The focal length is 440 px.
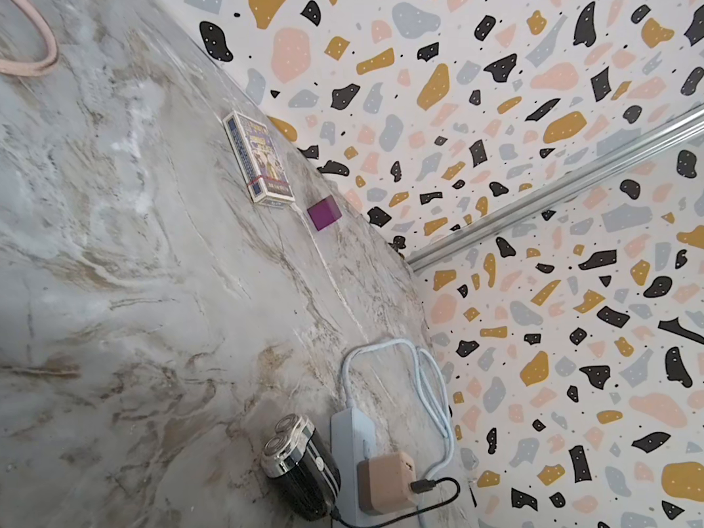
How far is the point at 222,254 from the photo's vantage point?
0.38m

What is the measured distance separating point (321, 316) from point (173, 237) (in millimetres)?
199

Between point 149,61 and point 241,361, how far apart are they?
258 millimetres

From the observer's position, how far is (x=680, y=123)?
80.1 centimetres

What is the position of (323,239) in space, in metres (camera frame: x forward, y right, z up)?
(0.582, -0.039, 0.025)

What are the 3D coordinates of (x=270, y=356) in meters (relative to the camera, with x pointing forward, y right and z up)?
(0.376, -0.072, -0.078)

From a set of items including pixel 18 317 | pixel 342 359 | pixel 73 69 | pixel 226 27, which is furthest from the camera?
pixel 226 27

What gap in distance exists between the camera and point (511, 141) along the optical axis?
30.24 inches

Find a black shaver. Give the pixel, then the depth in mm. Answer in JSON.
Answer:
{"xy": [302, 469], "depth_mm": 300}

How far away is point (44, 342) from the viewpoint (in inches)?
8.34

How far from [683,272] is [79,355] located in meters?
0.85

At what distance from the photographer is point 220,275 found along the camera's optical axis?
1.187 feet

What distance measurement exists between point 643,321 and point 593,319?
70mm

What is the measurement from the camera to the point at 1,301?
0.20 m

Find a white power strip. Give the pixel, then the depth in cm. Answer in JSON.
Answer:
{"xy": [346, 425], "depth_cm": 40.0}

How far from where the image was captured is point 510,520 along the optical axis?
70.4 cm

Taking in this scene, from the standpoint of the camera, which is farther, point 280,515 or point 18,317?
point 280,515

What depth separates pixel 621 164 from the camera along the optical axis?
0.83 metres

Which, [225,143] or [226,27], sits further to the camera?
[226,27]

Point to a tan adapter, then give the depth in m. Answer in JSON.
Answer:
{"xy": [384, 473], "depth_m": 0.353}
